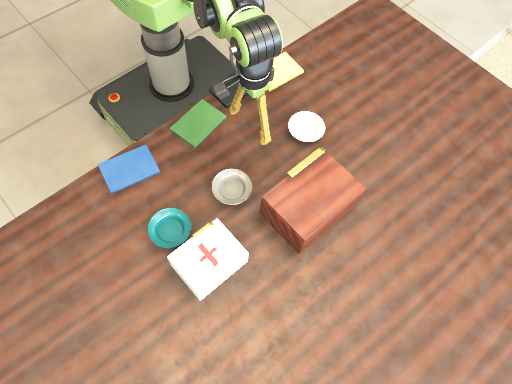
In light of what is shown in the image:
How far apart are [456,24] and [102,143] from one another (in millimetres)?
2106

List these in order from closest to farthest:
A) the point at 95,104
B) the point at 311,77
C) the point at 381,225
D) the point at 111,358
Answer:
the point at 111,358 < the point at 381,225 < the point at 311,77 < the point at 95,104

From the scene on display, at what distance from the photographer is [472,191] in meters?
1.09

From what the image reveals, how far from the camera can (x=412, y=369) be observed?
0.88 metres

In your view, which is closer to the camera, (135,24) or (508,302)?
(508,302)

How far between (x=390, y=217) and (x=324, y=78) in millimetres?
458

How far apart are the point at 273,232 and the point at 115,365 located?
17.42 inches

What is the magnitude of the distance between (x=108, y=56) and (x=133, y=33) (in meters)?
0.20

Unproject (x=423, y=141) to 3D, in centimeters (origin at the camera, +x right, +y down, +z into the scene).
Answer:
(45.8, -13.8, 114.8)

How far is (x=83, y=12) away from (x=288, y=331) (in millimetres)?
2196

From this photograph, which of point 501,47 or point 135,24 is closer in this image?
point 501,47

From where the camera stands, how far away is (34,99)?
205.8 cm

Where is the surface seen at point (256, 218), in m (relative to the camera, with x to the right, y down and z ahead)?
(0.001, 0.064, 1.017)

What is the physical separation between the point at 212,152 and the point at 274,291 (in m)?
0.39

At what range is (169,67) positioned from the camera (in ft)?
5.40

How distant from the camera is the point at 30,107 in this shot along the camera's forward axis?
2.04 m

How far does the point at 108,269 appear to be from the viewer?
942 mm

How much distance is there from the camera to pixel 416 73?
1.26m

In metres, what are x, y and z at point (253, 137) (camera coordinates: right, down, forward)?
(-0.007, -0.146, 1.122)

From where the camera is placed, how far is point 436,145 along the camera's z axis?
1.14 m

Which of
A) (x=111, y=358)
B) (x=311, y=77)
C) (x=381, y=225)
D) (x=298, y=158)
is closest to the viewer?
(x=111, y=358)

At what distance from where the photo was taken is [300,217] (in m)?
0.92

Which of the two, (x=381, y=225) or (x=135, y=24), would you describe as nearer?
(x=381, y=225)
